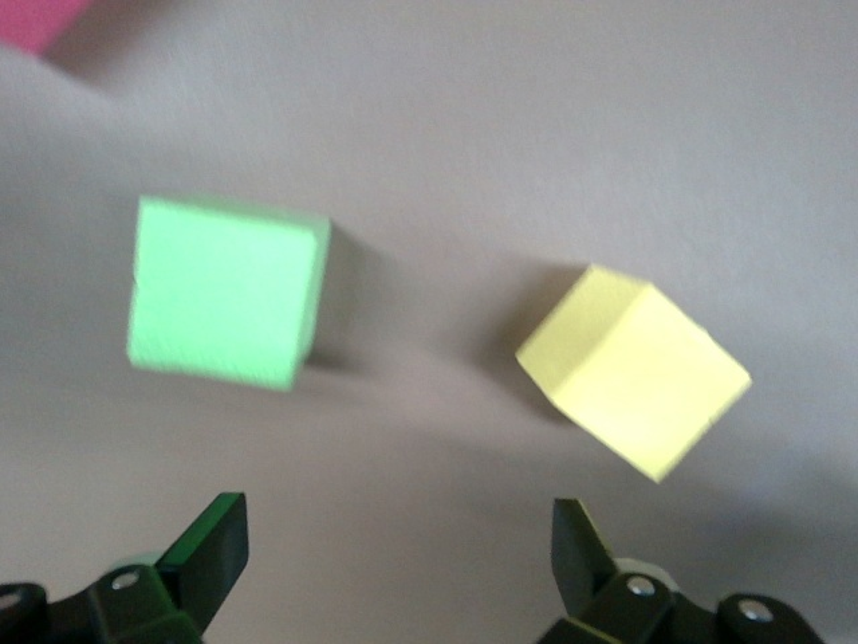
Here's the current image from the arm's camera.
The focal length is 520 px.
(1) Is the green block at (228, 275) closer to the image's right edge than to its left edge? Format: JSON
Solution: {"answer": "no"}
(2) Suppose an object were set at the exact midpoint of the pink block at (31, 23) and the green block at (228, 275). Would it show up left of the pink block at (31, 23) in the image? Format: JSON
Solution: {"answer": "no"}
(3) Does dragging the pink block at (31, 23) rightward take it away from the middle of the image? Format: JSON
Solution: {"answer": "no"}
